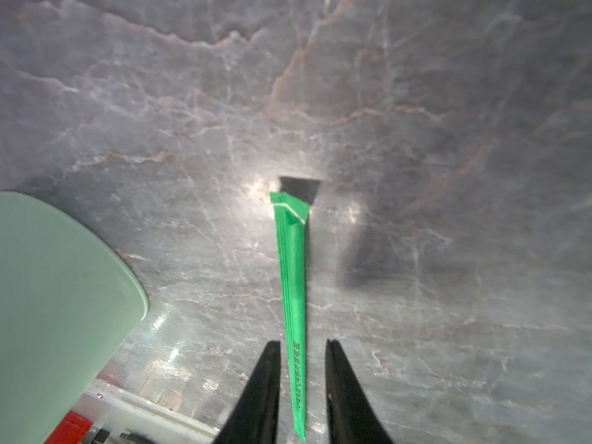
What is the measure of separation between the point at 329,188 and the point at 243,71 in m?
0.039

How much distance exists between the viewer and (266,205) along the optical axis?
0.089 m

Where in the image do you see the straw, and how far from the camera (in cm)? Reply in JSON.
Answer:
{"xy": [290, 269], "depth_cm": 10.1}

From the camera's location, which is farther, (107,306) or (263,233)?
(107,306)

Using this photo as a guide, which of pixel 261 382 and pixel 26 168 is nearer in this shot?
pixel 261 382

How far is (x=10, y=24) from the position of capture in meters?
0.077

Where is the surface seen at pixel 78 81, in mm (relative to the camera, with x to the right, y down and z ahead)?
(-71, -43, 82)

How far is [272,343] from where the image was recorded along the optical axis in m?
0.094

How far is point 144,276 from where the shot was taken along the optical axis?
145 millimetres

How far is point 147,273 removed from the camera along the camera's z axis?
0.466 ft

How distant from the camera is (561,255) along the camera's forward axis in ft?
0.226

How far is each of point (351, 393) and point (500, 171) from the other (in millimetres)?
67

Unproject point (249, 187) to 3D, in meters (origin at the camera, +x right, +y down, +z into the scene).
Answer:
(-0.016, -0.011, 0.087)

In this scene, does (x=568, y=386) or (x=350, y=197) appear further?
(x=568, y=386)

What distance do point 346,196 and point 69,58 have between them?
0.314 ft

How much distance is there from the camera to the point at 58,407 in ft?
0.413

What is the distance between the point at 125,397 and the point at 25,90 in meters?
0.425

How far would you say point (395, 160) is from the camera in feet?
0.221
